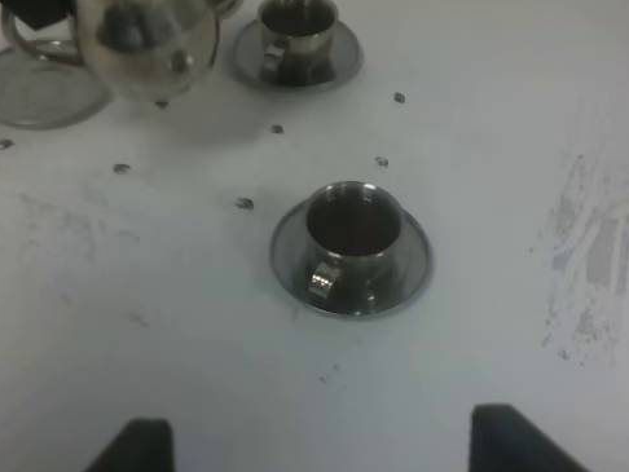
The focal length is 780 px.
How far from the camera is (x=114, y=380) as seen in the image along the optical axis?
0.406 metres

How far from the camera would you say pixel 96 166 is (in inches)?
20.23

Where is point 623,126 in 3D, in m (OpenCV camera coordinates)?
(0.214, -0.076, 0.559)

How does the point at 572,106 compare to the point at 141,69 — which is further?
the point at 572,106

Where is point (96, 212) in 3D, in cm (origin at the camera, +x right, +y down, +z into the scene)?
(-13.7, -1.5, 48.6)

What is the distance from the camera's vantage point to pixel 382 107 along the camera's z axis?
565mm

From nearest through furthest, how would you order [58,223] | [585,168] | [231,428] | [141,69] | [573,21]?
[231,428] → [141,69] → [58,223] → [585,168] → [573,21]

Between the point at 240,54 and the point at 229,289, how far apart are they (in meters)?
0.218

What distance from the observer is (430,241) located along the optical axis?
481 mm

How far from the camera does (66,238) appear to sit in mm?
471

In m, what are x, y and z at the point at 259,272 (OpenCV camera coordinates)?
(-0.033, 0.021, 0.459)

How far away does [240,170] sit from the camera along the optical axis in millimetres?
517

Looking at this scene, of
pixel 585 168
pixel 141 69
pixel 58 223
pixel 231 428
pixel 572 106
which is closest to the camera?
pixel 231 428

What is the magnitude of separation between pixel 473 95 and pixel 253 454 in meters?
0.322

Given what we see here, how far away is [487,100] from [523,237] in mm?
132

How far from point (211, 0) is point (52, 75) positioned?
0.600 ft

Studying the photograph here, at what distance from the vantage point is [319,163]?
1.718 feet

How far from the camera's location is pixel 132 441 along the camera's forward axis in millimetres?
105

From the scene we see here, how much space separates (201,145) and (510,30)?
273 millimetres

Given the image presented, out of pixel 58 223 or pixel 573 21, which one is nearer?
pixel 58 223

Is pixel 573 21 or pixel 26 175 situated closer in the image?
pixel 26 175

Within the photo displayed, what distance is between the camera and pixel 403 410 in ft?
1.317

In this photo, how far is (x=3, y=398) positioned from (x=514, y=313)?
0.919 ft
